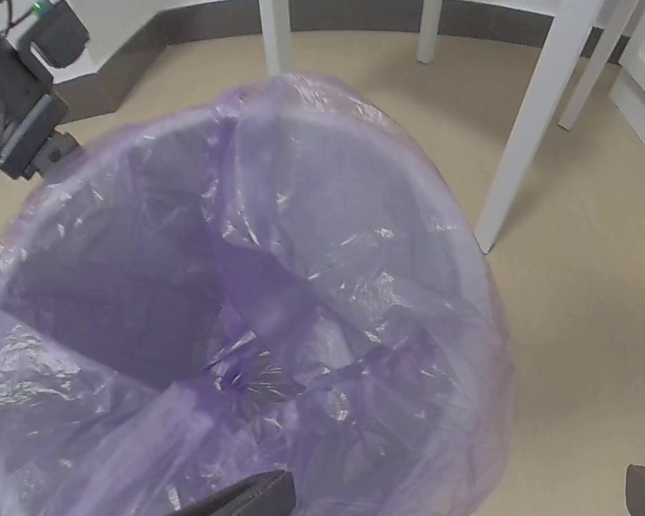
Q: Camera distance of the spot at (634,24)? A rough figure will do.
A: 60 cm.
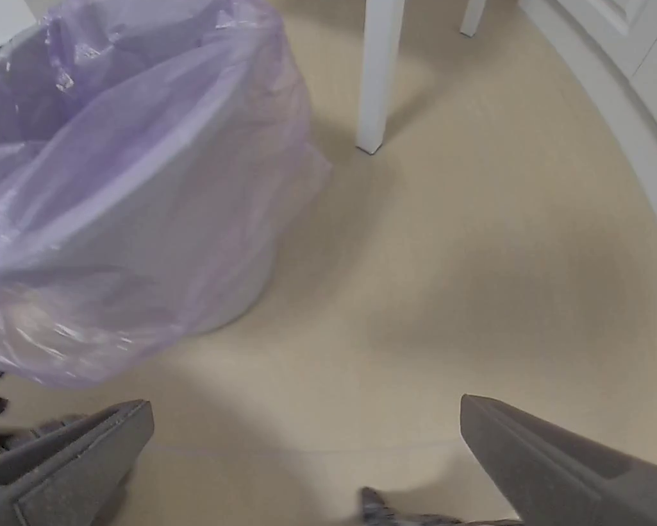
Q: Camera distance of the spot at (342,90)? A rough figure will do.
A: 44 cm.
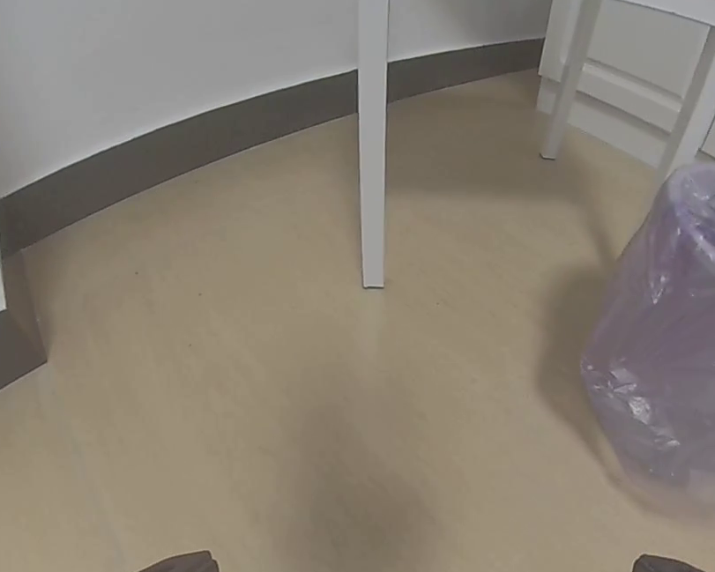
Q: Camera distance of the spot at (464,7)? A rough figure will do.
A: 95 cm.
